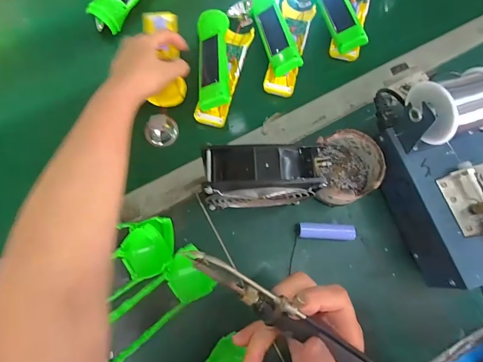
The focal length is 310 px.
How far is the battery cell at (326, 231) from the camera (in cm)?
37.2
